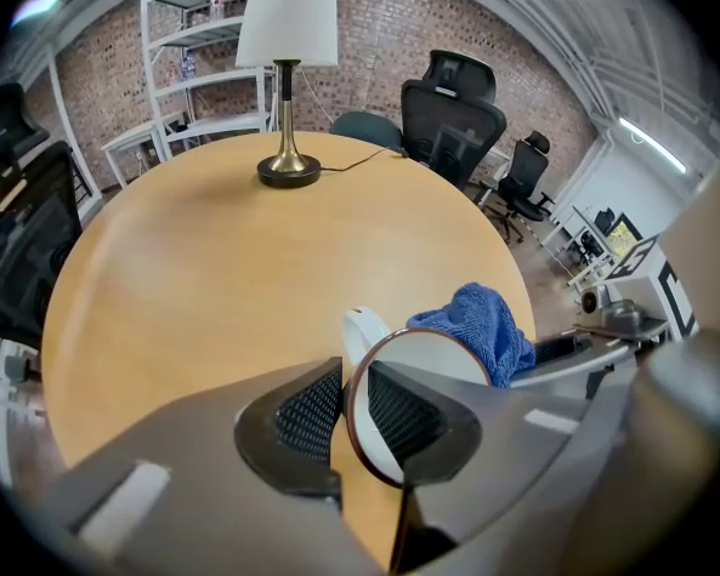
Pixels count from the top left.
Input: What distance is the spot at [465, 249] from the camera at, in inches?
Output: 11.8 inches
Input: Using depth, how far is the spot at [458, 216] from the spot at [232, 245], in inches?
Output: 16.8 inches
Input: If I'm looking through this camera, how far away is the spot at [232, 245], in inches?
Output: 8.5 inches
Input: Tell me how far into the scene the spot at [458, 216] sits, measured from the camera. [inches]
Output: 14.1 inches
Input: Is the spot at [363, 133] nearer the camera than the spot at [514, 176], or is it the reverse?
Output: the spot at [363, 133]
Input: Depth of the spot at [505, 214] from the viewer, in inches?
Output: 76.8 inches
